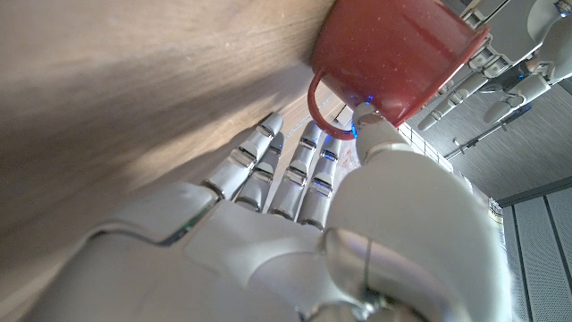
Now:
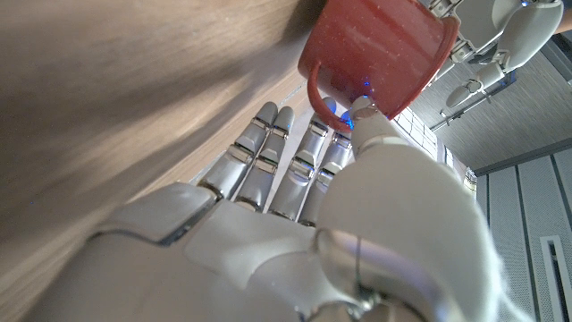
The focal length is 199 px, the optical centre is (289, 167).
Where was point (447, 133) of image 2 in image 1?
[463, 162]
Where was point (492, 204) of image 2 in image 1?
[522, 237]
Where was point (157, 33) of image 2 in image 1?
[141, 56]
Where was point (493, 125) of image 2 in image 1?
[512, 153]
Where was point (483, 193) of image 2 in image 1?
[510, 225]
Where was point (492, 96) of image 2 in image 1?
[507, 123]
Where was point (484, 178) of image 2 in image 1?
[510, 209]
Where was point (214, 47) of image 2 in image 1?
[212, 74]
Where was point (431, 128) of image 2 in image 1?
[445, 156]
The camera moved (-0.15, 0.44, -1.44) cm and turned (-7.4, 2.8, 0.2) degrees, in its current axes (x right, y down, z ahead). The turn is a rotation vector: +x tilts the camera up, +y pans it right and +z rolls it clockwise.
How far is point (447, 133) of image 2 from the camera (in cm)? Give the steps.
Same point in image 1: (463, 162)
Lens distortion: small
Without the rotation = (463, 162) rotated by (7.4, -2.8, -0.2) degrees = (448, 136)
Shift in y = 136 − 133 = 3 px, too small to triangulate
Depth ≈ 199.8 cm
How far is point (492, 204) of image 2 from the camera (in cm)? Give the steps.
Same point in image 1: (522, 237)
Lens distortion: small, but non-square pixels can throw off triangulation
Depth ≈ 172.6 cm
